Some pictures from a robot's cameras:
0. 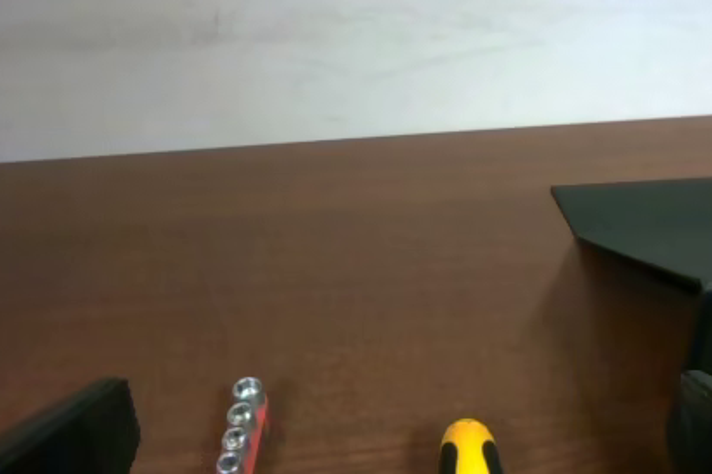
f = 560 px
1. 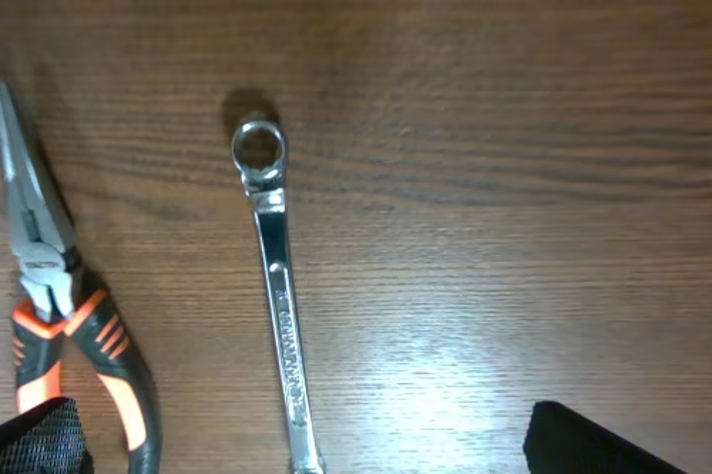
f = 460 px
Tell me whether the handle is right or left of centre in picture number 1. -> Left.
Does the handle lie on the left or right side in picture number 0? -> Right.
